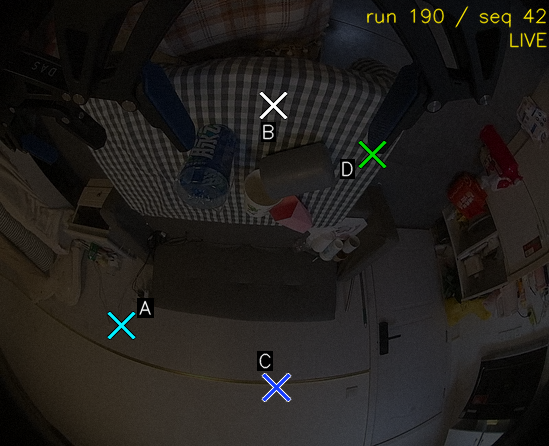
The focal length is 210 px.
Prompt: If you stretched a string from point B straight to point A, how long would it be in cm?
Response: About 159.6 cm.

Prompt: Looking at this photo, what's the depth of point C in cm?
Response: Roughly 97.6 cm from the viewpoint.

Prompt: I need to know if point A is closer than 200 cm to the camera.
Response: yes

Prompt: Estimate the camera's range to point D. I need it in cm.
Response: Approximately 32.8 cm.

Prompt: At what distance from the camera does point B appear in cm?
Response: Depth: 25.8 cm.

